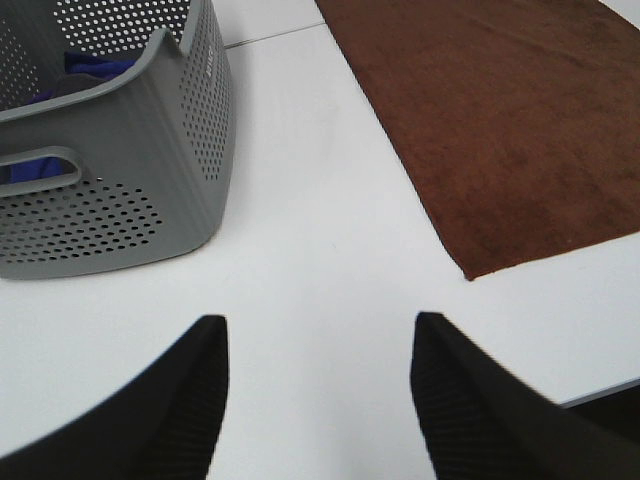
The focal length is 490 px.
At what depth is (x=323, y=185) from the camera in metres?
0.496

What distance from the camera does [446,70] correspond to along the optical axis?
0.588 m

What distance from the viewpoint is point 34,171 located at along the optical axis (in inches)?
14.49

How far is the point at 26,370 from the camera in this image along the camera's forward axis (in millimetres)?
408

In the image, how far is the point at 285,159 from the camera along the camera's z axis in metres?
0.529

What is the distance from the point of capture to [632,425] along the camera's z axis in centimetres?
33.3

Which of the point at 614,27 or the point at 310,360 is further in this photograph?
the point at 614,27

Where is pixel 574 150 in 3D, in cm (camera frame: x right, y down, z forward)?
(24.7, -6.5, 47.9)

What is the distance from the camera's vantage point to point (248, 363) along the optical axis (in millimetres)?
384

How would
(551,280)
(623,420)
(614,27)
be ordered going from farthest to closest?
1. (614,27)
2. (551,280)
3. (623,420)

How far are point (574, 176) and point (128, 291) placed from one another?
419mm

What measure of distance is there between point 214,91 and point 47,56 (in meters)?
0.284

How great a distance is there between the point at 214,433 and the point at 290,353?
11.14 inches

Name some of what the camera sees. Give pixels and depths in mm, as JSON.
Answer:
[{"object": "basket", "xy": [120, 190], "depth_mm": 378}]

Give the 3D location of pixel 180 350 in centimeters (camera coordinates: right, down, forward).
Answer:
(-2.7, 2.6, 9.7)

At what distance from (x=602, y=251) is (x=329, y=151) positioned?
0.269 m

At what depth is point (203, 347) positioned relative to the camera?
0.098 meters

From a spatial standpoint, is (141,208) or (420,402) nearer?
(420,402)
